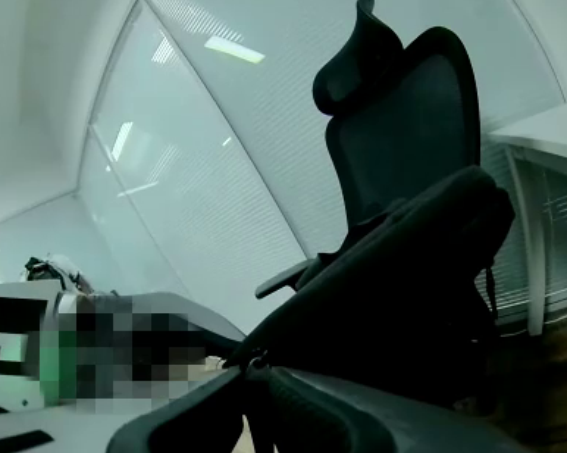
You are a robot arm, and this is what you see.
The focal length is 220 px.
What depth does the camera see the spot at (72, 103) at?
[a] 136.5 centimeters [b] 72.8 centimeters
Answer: [a]
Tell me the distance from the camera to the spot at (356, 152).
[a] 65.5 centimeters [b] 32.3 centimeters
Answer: [a]
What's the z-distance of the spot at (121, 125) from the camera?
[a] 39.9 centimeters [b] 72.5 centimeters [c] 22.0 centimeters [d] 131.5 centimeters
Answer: [d]
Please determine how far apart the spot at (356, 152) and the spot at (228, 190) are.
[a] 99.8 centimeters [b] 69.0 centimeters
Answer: [b]
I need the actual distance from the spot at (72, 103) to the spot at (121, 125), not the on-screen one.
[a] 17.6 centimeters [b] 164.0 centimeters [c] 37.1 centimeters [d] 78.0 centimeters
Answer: [d]
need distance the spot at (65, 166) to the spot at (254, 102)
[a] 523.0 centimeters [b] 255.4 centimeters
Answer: [b]
